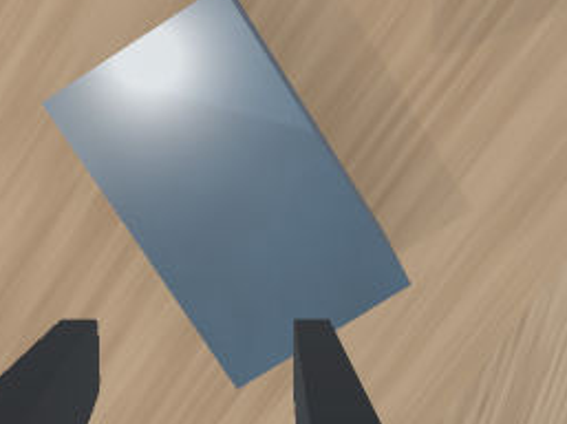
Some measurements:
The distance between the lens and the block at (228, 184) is 27.3 cm.
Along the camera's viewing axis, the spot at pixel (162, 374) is 35.0 cm out.
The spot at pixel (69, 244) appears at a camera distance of 33.9 cm.
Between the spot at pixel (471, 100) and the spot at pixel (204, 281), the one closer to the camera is the spot at pixel (204, 281).
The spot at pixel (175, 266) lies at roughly 27.8 cm from the camera.
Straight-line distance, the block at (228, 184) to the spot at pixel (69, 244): 9.1 cm.
